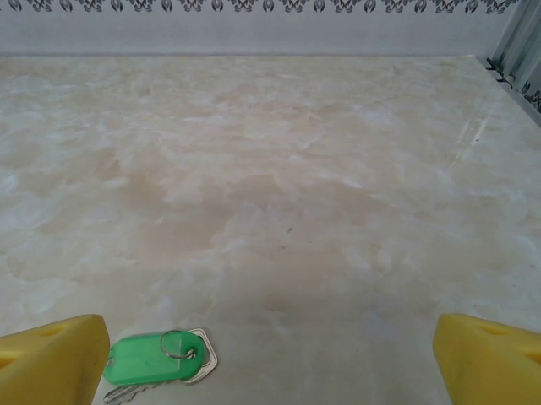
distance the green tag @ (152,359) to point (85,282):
6.9 centimeters
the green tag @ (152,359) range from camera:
15.8 centimeters
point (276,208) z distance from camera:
23.1 centimeters
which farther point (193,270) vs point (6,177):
Point (6,177)
